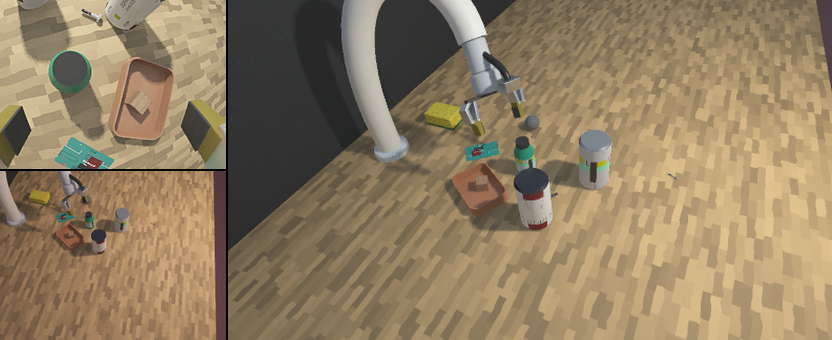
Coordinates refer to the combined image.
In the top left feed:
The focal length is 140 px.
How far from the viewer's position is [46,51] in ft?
0.642

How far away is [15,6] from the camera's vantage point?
17.7 cm

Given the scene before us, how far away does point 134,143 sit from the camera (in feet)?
0.775

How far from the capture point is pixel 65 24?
20.4 cm

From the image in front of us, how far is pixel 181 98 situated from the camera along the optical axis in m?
0.268

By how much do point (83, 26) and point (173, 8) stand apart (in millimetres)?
206

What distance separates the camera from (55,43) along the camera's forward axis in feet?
0.655

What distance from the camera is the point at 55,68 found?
11.2 centimetres

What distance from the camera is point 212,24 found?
1.032ft

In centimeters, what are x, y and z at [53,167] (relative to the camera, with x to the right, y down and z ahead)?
(-9.3, 14.0, 19.6)

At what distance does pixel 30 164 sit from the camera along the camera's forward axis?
18.4cm

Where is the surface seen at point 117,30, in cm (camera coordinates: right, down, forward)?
(0.9, -9.2, 22.9)

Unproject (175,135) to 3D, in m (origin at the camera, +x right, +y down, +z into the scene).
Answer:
(0.128, 0.107, 0.264)
